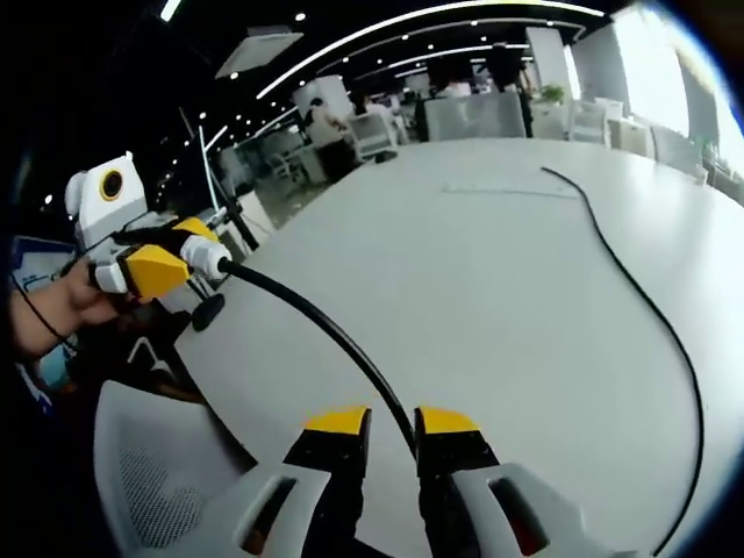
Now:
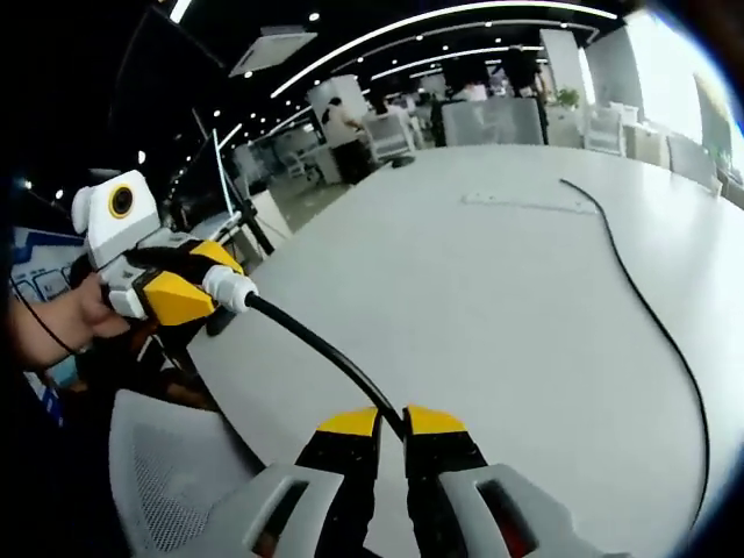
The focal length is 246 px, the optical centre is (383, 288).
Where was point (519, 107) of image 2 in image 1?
[502, 103]
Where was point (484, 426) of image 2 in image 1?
[476, 403]
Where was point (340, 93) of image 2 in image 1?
[324, 94]
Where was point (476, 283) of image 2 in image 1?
[460, 265]
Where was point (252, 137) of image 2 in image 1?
[238, 140]
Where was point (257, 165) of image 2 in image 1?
[243, 168]
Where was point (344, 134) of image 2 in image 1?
[329, 134]
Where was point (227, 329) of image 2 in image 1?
[214, 322]
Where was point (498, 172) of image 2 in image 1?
[481, 164]
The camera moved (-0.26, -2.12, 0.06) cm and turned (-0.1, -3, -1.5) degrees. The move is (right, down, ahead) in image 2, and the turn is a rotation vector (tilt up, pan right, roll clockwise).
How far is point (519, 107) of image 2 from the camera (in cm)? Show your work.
Same point in image 1: (502, 103)
Lens distortion: too large to triangulate
Depth ~ 70.5 cm
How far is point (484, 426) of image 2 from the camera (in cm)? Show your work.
Same point in image 1: (476, 403)
Lens distortion: too large to triangulate
Depth ~ 18.1 cm
